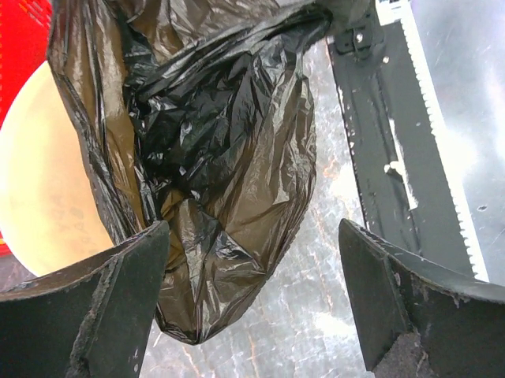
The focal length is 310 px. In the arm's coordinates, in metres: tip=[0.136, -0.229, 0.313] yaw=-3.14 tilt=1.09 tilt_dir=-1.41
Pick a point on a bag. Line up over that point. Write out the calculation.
Bag: at (188, 105)
Going straight down, the gripper lands at: (270, 235)
Gap right in the image ≈ -0.059 m
Gap up in the image ≈ 0.091 m
Image right, in the arm's axes = (cos(yaw), sin(yaw)) = (cos(-3.14), sin(-3.14)) = (-1.000, -0.002)
Image up, in the arm's axes = (-sin(yaw), cos(yaw)) = (0.002, -1.000)
Move = gap right * image right + gap up * image up = -0.059 * (-1.000, -0.002) + 0.091 * (0.002, -1.000) = (0.059, -0.091) m
Goal = tip + move = (0.136, -0.229) + (0.059, -0.091) = (0.195, -0.320) m
Length of the move = sqrt(0.059^2 + (-0.091)^2) = 0.108 m
Already lined up (within 0.02 m)? 0.108 >= 0.02, so no
